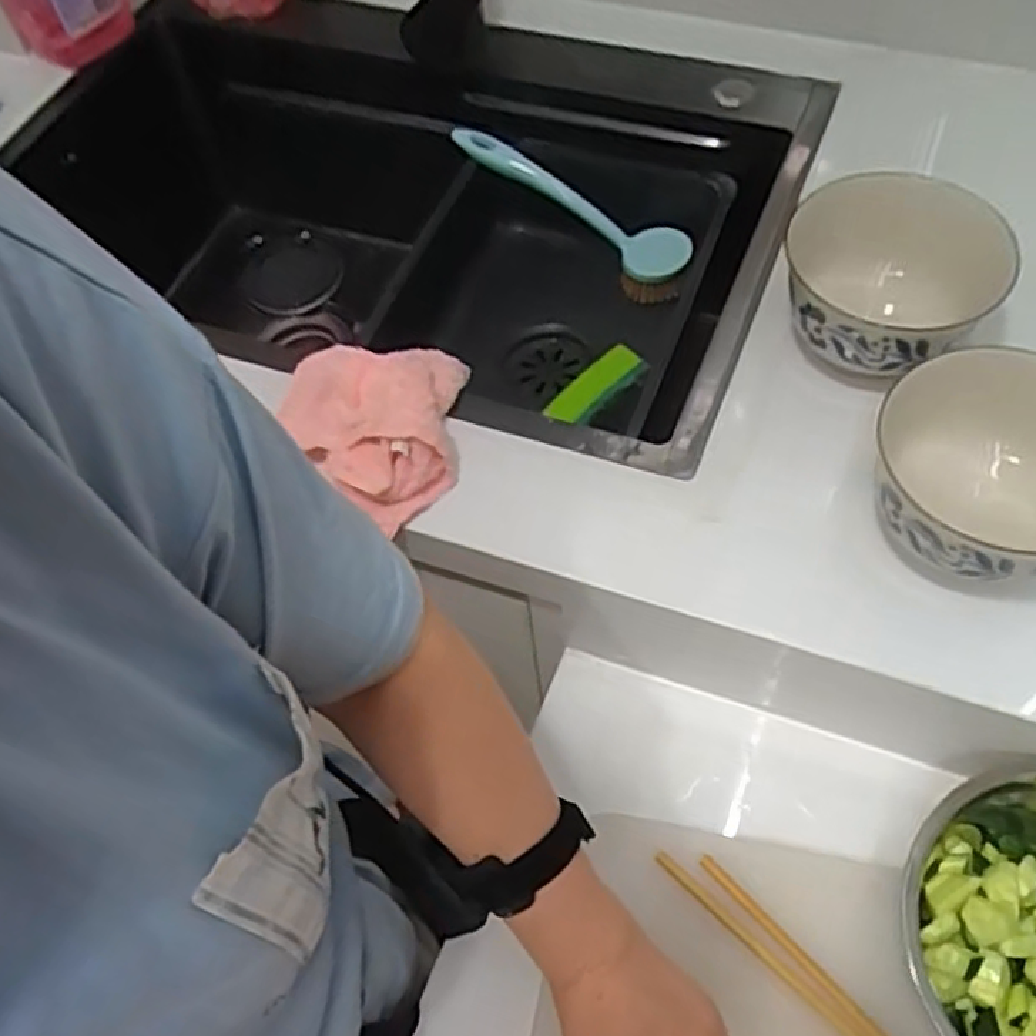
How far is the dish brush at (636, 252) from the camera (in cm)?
79.0
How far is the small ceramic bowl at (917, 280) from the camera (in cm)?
56.0
